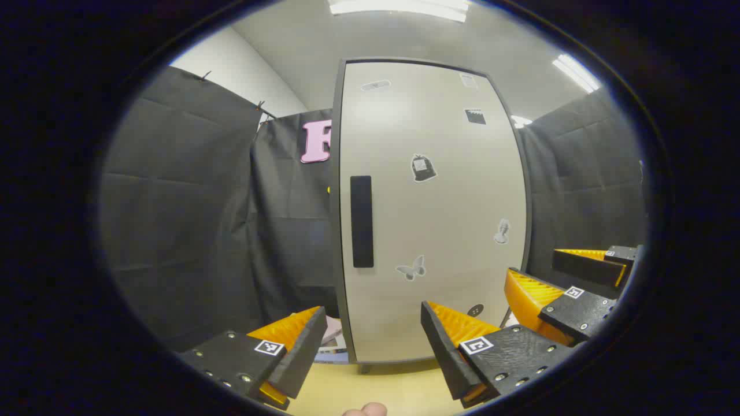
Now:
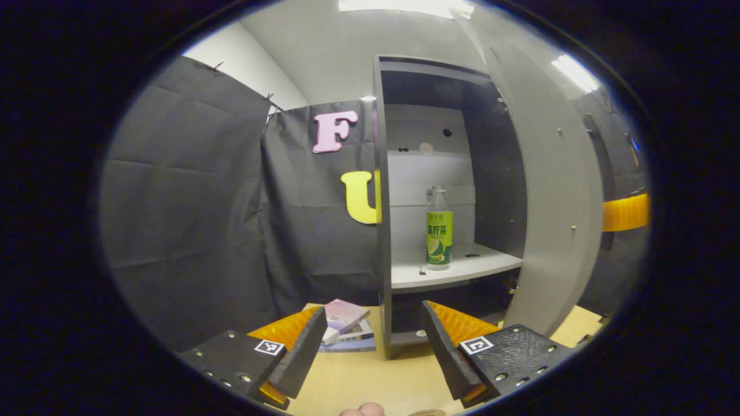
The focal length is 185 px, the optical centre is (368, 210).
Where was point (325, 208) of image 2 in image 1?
[310, 220]
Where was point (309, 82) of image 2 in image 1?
[305, 87]
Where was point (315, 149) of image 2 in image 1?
[304, 159]
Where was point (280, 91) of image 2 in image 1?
[274, 97]
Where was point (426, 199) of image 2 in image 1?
hidden
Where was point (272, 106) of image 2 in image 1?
[263, 114]
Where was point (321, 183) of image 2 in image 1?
[307, 194]
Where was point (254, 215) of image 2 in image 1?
[242, 225]
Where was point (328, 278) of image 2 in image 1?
[312, 290]
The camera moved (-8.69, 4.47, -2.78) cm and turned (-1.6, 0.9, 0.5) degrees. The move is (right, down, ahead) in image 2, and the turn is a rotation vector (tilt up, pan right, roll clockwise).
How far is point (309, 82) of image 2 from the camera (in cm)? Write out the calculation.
Same point in image 1: (305, 87)
Lens distortion: too large to triangulate
Depth by eye ≈ 197.5 cm
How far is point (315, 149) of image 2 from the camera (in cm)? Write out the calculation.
Same point in image 1: (304, 159)
Lens distortion: too large to triangulate
Depth by eye ≈ 100.6 cm
